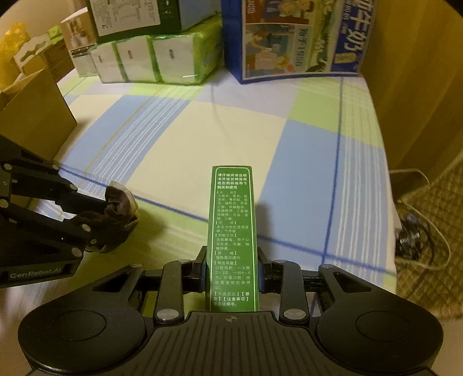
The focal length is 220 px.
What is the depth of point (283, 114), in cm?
28.5
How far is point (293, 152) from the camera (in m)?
0.25
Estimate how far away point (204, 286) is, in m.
0.10
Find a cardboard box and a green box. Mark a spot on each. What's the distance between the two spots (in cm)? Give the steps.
Cardboard box: pixel (163, 20), depth ≈ 23.3 cm
Green box: pixel (232, 289), depth ≈ 10.5 cm
Gap in the image plane ≈ 33.7 cm
Depth gap = 23.3 - 10.5 = 12.8 cm
Total distance = √(gap in the image plane² + depth gap²) = √(33.7² + 12.8²) = 36.0 cm
